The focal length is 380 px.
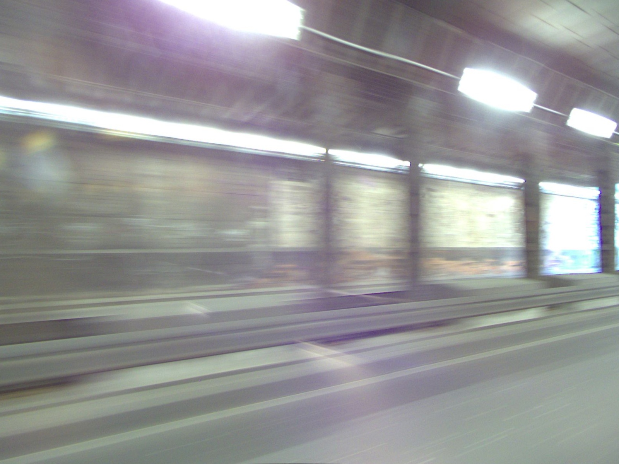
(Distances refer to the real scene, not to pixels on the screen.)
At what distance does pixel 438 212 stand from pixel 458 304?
1045 cm

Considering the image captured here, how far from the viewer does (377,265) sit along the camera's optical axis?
1376cm

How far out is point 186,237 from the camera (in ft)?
33.4

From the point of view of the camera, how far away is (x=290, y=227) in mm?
12047

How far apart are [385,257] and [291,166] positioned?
15.8 feet

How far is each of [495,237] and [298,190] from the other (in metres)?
10.7

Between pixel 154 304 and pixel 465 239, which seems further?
pixel 465 239

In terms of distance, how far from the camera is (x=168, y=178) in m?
9.96

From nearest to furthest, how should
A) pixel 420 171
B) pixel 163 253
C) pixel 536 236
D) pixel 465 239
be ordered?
pixel 420 171 < pixel 536 236 < pixel 163 253 < pixel 465 239

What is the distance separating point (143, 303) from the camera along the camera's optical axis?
9033 millimetres

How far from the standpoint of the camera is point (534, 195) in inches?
308

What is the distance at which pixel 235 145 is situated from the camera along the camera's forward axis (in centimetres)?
1075

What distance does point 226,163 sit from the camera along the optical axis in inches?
426

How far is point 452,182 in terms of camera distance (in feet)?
53.6

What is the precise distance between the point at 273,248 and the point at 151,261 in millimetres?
3559

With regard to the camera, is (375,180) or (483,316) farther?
(375,180)

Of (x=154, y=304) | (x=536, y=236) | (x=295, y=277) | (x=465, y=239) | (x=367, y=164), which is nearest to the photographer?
(x=536, y=236)

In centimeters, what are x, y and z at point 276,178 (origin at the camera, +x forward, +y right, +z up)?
(1180, -105, 161)

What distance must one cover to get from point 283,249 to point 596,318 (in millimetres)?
7688

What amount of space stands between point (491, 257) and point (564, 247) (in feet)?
21.4

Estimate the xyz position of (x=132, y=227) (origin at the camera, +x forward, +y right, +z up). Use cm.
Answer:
(948, -447, 12)

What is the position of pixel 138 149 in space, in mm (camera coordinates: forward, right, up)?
(9584, -4357, 2022)

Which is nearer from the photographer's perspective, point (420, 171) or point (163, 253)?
point (420, 171)
